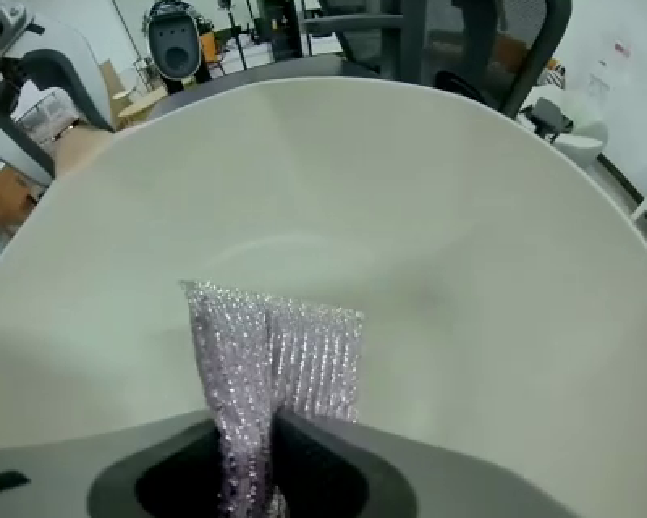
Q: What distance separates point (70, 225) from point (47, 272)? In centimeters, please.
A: 3.4
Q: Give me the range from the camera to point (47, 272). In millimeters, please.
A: 89
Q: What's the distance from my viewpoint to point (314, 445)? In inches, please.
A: 2.6
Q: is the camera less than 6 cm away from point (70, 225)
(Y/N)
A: N
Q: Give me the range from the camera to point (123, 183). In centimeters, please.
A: 12.1
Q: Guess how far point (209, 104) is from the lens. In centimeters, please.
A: 13.1
